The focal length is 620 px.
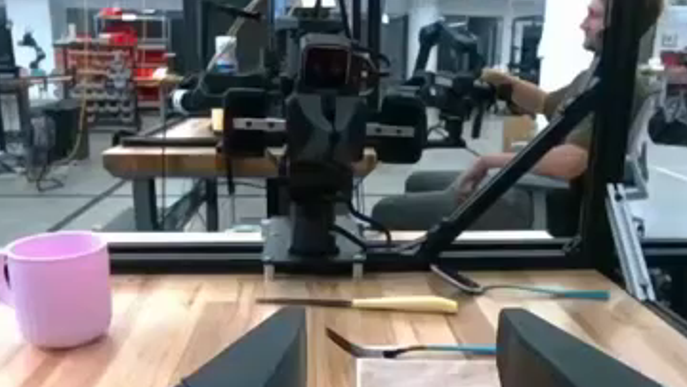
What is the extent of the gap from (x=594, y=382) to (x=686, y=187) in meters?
3.958

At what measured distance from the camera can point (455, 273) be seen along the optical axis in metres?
0.742

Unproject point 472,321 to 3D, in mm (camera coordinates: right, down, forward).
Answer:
(131, 130, 620)

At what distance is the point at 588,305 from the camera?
66.2 cm

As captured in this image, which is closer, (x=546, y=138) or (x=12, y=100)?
(x=546, y=138)

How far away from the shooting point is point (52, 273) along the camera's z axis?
1.779 ft

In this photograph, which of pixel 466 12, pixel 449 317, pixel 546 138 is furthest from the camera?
pixel 466 12

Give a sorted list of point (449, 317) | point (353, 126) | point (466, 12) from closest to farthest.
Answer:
point (353, 126), point (449, 317), point (466, 12)

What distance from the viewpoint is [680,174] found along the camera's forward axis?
150.59 inches

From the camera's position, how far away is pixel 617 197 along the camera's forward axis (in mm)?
747

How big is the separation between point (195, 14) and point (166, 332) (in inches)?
118.31

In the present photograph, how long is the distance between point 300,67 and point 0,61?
521.6 centimetres

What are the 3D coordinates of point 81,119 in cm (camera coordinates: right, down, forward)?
(-213.7, -60.1, 511.8)

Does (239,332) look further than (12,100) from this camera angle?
No

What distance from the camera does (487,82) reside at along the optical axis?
1.787 metres

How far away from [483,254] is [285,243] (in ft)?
0.830

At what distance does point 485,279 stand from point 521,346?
0.668m

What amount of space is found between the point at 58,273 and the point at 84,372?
9.1 cm

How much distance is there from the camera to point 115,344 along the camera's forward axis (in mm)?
571

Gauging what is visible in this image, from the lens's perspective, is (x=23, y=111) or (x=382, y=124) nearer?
(x=382, y=124)

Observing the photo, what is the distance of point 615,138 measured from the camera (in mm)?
735

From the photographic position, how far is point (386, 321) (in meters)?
0.620

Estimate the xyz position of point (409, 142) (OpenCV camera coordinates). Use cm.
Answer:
(6.5, -5.0, 61.4)
